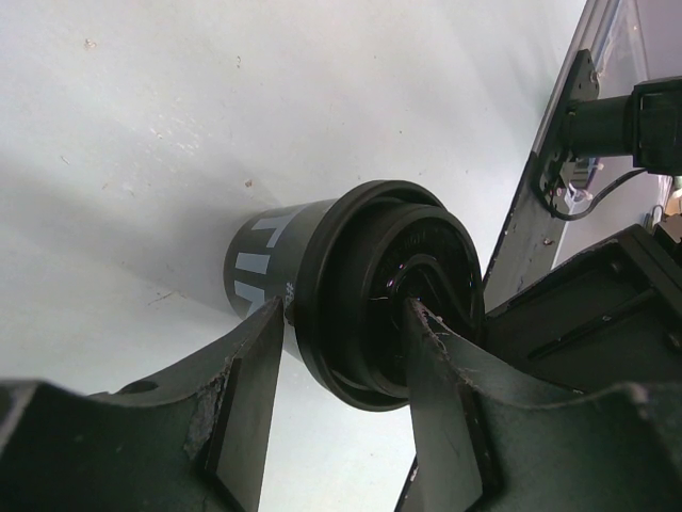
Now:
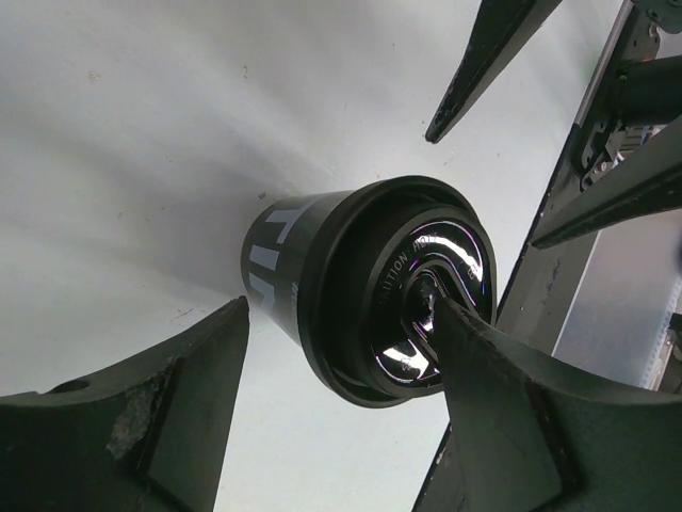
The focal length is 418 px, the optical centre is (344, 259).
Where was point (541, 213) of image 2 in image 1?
[506, 232]
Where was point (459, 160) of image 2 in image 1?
[432, 172]
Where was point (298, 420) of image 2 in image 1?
[275, 426]
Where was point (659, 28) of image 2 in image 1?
[597, 74]
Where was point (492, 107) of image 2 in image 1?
[461, 126]
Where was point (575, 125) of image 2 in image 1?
[533, 152]
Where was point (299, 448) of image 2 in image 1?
[275, 457]
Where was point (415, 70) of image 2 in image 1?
[393, 83]
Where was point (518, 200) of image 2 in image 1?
[484, 216]
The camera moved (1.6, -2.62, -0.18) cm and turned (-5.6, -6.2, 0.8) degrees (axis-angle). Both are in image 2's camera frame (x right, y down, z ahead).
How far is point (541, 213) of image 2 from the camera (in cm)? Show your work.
Same point in image 1: (506, 232)
Lens distortion: small
Corrected for the turn = (506, 232) rotated by (5.6, 6.2, -0.8) degrees = (562, 185)
Disparity in y = 185 - 213 = -28 px
Pixels from centre = 185 - 259 = -74 px
Depth = (focal length * move down - pixels from centre * move ahead) / disparity = (418 * (-2.62) - (-74) * (-0.18)) / (-28) = (-1095.16 - 13.32) / (-28) = -1108.48 / (-28) = 39.6 cm
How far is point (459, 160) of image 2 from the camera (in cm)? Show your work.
Same point in image 1: (432, 172)
Lens distortion: small
Corrected for the turn = (432, 172) rotated by (5.6, 6.2, -0.8) degrees = (482, 123)
Disparity in y = 123 - 160 = -37 px
Pixels from centre = 123 - 259 = -136 px
Depth = (focal length * move down - pixels from centre * move ahead) / disparity = (418 * (-2.62) - (-136) * (-0.18)) / (-37) = (-1095.16 - 24.48) / (-37) = -1119.64 / (-37) = 30.3 cm
